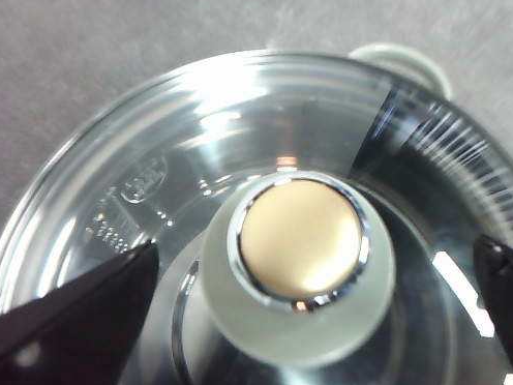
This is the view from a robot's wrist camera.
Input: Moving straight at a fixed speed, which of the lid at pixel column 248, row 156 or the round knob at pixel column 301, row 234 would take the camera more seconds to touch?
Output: the lid
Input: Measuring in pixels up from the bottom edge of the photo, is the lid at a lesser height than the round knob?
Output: no
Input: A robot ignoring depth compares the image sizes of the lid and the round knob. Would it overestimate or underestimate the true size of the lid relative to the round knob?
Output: underestimate
